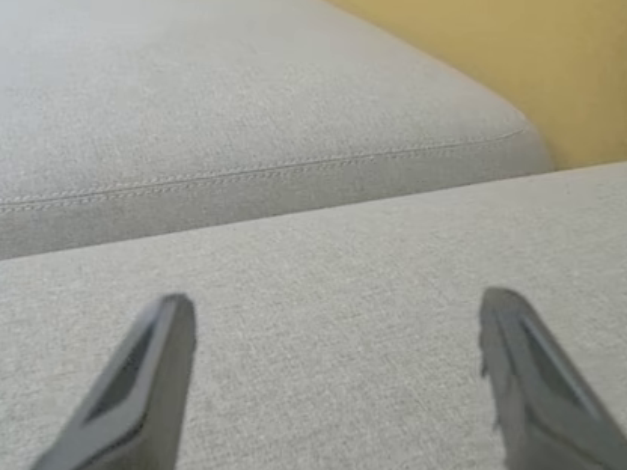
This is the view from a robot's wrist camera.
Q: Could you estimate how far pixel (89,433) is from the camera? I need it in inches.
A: 3.1 in
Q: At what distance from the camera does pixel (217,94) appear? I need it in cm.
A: 64.9 cm
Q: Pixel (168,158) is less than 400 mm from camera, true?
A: nope
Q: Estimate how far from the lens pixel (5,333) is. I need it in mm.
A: 303 mm
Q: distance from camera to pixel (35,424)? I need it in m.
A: 0.248 m
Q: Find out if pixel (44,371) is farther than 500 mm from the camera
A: nope
